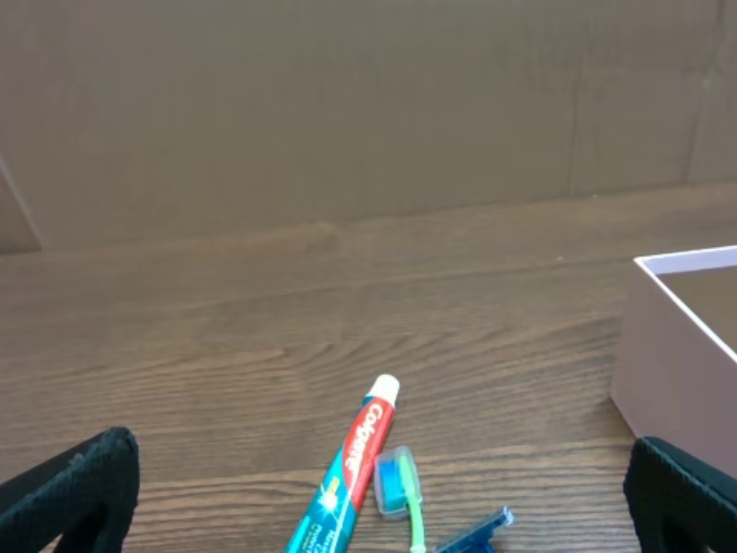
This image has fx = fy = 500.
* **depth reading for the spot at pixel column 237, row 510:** 0.279 metres
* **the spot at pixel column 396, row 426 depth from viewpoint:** 0.320 metres
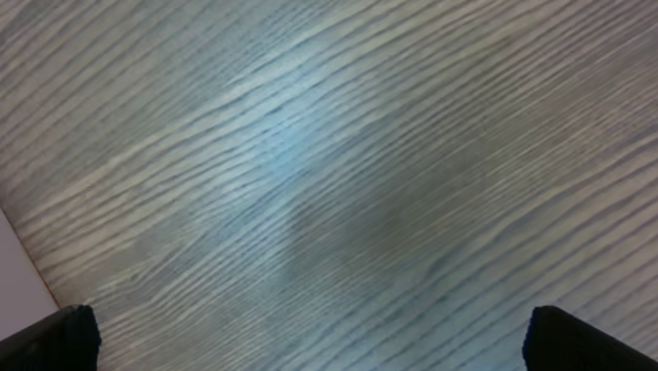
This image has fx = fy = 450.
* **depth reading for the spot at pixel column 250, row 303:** 0.296 metres
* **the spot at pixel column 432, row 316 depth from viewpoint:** 0.296 metres
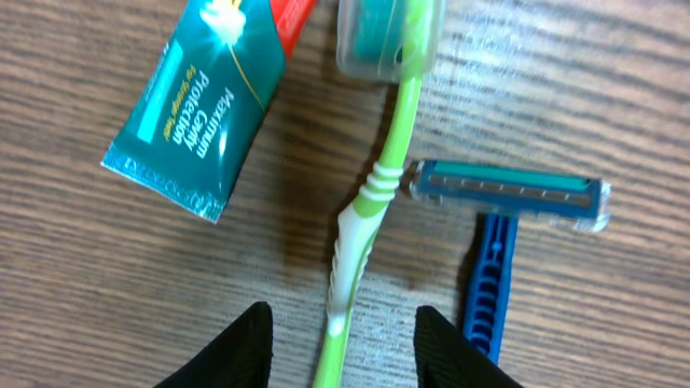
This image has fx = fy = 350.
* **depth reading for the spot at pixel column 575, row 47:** 0.090 metres
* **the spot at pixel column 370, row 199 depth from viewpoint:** 0.092 metres
